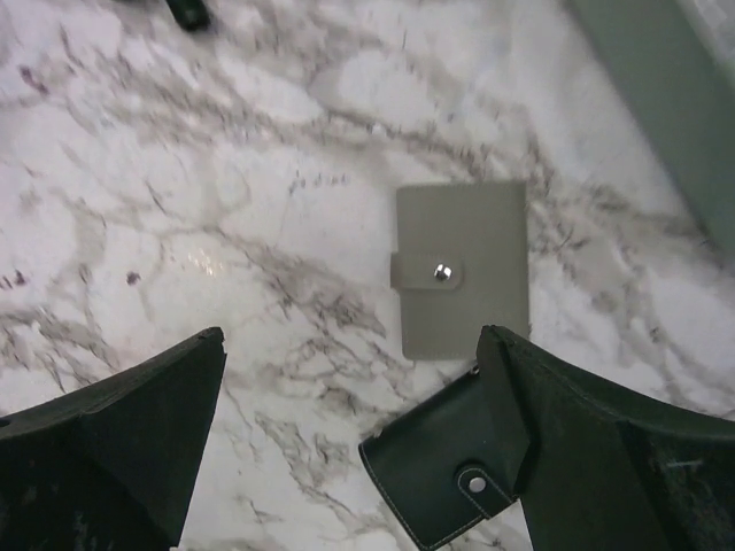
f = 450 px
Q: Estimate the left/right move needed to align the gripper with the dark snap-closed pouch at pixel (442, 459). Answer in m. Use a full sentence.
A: I need to move sideways to line up with the dark snap-closed pouch at pixel (442, 459), and the move is 0.048 m to the right.
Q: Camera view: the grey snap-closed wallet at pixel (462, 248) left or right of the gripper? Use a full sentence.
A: In this image, the grey snap-closed wallet at pixel (462, 248) sits on the gripper's right.
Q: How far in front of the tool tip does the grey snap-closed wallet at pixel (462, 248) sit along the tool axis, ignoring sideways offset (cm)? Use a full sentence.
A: The approach depth from the fingertips to the grey snap-closed wallet at pixel (462, 248) is about 10.5 cm.
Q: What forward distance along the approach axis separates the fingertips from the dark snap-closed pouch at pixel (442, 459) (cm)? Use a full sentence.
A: In the gripper's forward direction, the gap from the tips to the dark snap-closed pouch at pixel (442, 459) measures 0.8 cm.
